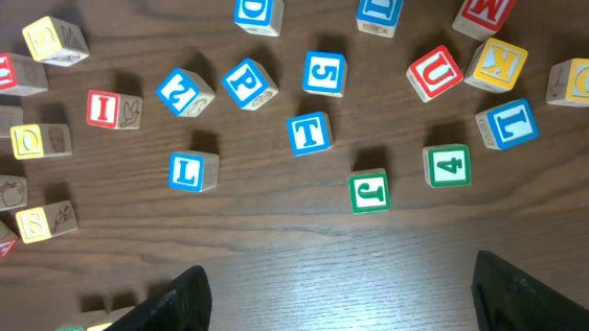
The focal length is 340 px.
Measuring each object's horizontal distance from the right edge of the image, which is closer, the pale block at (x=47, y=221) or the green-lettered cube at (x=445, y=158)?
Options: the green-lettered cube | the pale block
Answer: the green-lettered cube
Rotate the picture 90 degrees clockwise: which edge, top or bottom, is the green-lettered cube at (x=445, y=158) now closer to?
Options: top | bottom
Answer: bottom
